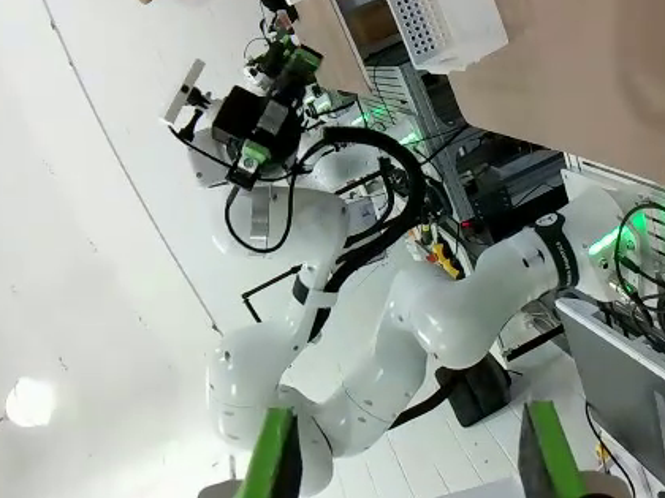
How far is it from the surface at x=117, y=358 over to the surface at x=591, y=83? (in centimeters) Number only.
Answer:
470.4
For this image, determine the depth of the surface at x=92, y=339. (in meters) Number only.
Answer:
4.511
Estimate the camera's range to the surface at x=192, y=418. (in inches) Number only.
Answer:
167.2
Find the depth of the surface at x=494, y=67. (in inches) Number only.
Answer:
30.1
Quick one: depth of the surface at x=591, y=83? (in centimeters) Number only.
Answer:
54.9
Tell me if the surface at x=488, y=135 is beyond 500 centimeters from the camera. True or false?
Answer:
false
